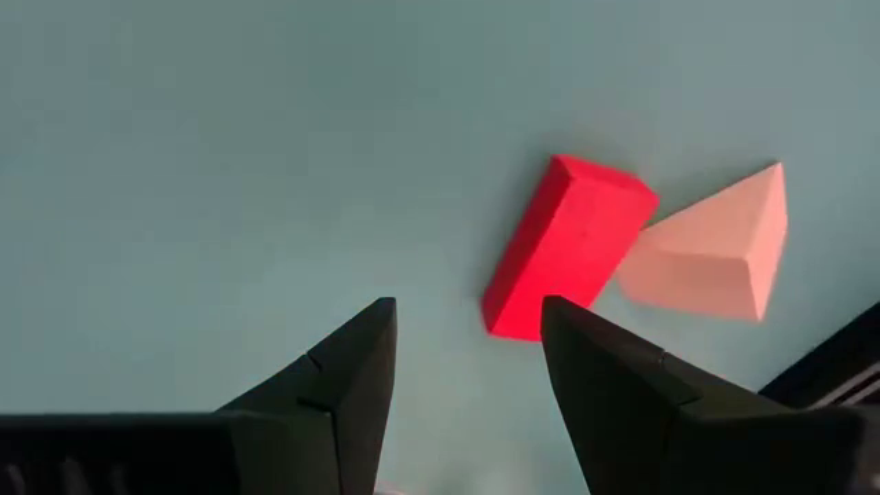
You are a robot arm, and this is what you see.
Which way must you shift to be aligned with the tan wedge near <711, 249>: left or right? Right.
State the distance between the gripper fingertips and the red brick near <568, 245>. 4.3 cm.
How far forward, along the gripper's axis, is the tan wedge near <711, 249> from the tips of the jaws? 4.0 cm.
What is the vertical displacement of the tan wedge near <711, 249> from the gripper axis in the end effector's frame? Up by 0.3 cm.
